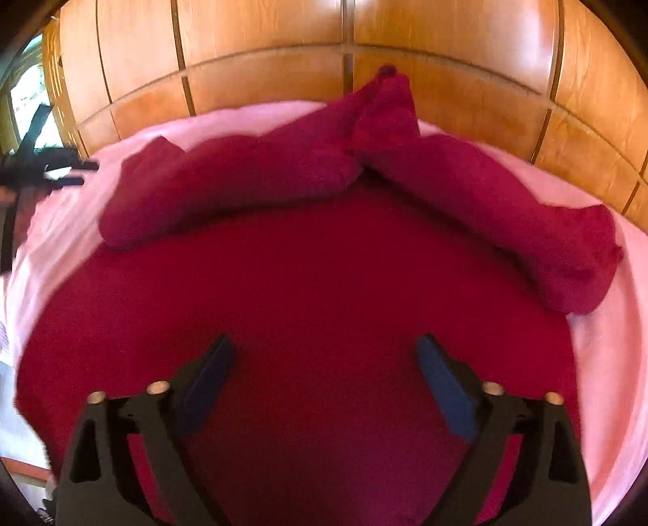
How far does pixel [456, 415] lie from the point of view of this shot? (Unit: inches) Depth: 2.7 in.
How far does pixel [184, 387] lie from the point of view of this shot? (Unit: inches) Depth: 2.7 in.
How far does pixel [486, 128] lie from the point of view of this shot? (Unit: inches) Depth: 14.1 in.
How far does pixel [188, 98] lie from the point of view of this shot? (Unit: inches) Depth: 18.9 in.
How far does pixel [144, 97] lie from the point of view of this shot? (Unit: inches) Depth: 19.1 in.
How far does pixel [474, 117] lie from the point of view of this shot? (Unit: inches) Depth: 13.8 in.
